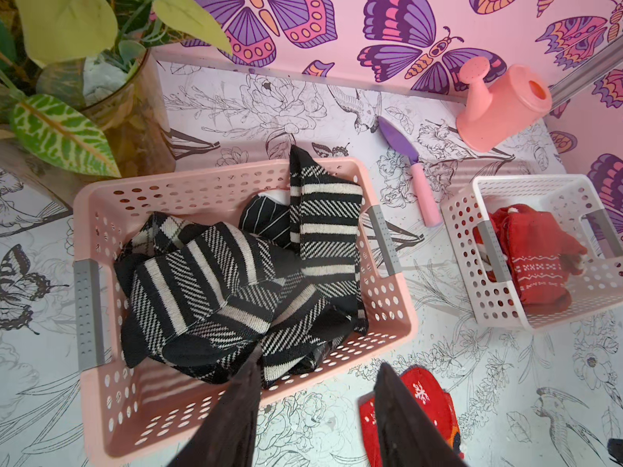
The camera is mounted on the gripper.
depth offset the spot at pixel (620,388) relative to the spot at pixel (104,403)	9.7 in
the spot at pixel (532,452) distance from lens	14.4 in
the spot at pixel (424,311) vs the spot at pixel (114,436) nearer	The spot at pixel (114,436)
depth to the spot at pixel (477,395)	14.5 in
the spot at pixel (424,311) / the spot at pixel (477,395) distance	5.1 in
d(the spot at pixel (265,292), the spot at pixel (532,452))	17.3 in
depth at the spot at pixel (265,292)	10.7 in
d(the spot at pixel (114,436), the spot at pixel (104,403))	1.0 in
